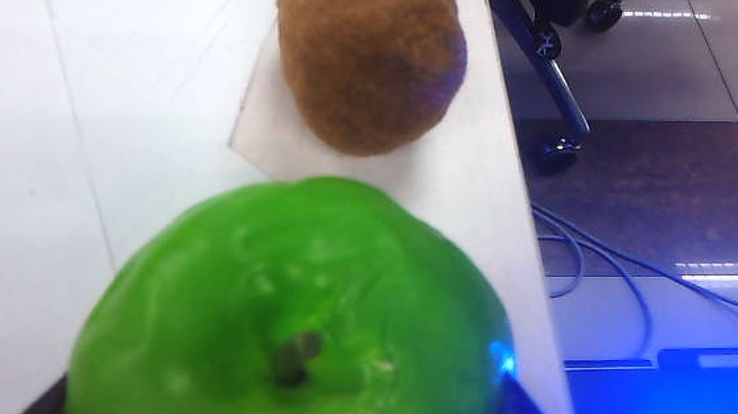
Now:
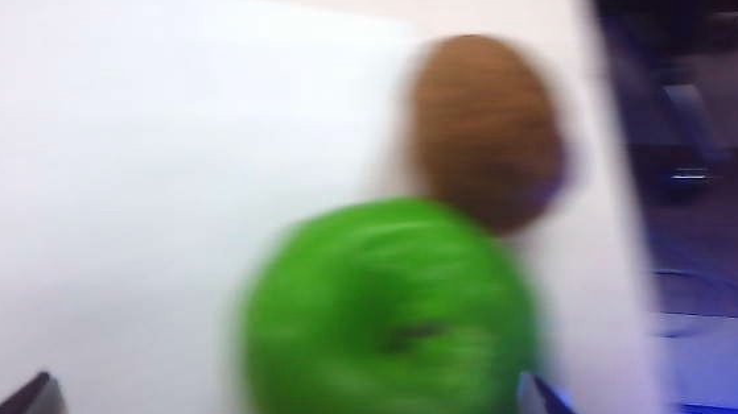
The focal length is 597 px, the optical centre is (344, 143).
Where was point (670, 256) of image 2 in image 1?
[546, 223]
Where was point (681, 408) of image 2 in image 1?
[559, 364]
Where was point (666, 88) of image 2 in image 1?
[544, 60]
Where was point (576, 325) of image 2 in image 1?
[472, 249]
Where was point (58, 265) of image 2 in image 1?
out of view
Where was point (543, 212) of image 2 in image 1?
[439, 120]
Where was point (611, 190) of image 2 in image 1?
[504, 109]
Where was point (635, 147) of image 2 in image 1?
[513, 120]
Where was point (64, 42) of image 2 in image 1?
out of view
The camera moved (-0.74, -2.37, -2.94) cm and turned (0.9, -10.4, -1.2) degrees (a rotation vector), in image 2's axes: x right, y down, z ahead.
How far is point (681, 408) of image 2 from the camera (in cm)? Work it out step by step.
Same point in image 1: (559, 364)
Lens distortion: small
Without the rotation = (559, 364) rotated by (-0.9, 10.4, 1.2) degrees = (688, 401)
Parallax in x = 688 − 681 = 7 px, too small to triangulate
Estimated depth ≈ 83.4 cm
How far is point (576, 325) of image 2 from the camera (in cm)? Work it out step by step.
Same point in image 1: (472, 249)
Lens distortion: small
Without the rotation = (472, 249) rotated by (-0.9, 10.4, 1.2) degrees = (589, 269)
Parallax in y = 269 − 325 = -56 px
Pixels from centre = 269 − 143 = 126 px
Depth = (focal length × move down − pixels from centre × move ahead) / parallax = (597 × (-2.37) − 126 × (-2.94)) / (-56) = (-1414.89 − (-370.44)) / (-56) = -1044.45 / (-56) = 18.7 cm
